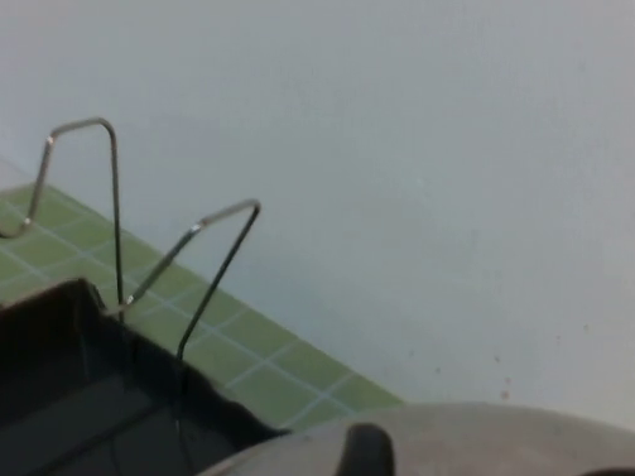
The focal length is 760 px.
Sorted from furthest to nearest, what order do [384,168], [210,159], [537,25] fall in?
[210,159], [384,168], [537,25]

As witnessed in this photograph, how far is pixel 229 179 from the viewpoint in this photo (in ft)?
1.73

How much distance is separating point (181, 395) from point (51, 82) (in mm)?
314

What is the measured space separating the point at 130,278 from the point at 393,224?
0.648 feet

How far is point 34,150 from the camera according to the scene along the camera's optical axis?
67.5 centimetres

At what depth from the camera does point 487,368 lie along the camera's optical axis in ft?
1.45

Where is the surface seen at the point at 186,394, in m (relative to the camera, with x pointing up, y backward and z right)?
(-0.089, -0.432, -0.075)

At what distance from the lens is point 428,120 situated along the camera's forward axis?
0.40 metres

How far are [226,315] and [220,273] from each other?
3.9 centimetres

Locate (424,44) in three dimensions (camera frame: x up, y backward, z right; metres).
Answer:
(0.095, -0.384, 0.053)

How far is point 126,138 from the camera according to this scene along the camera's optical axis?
0.58 m

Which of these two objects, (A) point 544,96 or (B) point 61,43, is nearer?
(A) point 544,96

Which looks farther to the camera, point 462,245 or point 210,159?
point 210,159

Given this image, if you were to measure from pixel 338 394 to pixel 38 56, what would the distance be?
370mm

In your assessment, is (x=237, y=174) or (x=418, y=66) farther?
(x=237, y=174)

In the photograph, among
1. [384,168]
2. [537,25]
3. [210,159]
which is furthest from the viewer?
[210,159]

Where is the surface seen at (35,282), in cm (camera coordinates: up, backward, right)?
(-3.0, -51.3, -18.8)

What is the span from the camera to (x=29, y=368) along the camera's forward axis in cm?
43.9

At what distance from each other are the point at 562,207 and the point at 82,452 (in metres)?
0.27

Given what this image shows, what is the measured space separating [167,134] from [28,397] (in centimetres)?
21.4

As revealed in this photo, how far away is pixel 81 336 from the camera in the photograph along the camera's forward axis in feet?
1.54

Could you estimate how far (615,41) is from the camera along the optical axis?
1.061 feet

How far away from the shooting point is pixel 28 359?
446mm
